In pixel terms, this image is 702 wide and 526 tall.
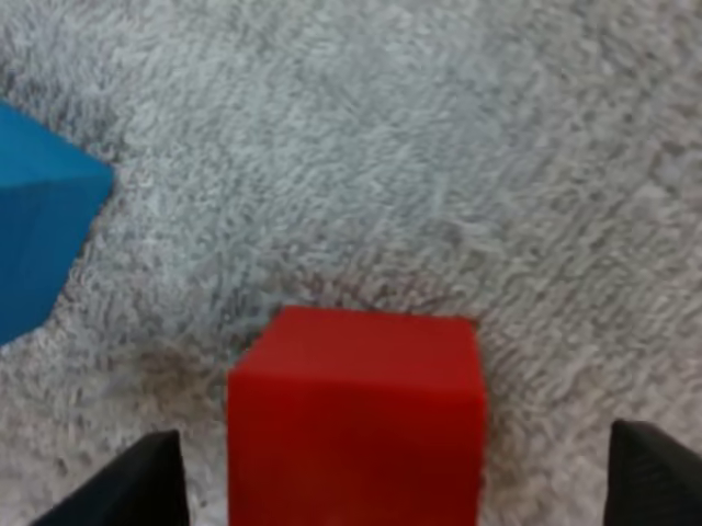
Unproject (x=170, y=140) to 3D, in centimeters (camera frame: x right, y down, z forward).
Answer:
(-3.9, -2.7, 13.9)

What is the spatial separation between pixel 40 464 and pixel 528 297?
0.117 metres

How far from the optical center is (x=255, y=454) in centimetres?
10.5

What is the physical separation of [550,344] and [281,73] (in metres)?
0.077

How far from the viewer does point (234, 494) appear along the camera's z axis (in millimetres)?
106

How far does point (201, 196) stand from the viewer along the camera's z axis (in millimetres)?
140

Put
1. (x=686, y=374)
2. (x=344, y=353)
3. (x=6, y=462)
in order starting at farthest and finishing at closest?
(x=6, y=462)
(x=686, y=374)
(x=344, y=353)

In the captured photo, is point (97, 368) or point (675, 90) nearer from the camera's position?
point (675, 90)

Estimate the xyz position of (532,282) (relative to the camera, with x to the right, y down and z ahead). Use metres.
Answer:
(0.035, 0.002, 0.134)

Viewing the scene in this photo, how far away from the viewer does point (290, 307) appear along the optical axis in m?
0.139

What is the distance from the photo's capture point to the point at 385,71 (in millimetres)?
131

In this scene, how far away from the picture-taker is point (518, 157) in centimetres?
13.1

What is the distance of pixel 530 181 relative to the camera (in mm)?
131

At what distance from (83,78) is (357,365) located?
0.276 ft

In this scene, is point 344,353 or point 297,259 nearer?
point 344,353

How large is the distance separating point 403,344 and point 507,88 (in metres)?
0.053

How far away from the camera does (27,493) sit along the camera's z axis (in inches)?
6.26

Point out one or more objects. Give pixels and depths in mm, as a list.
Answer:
- red cube (358,422): 102 mm
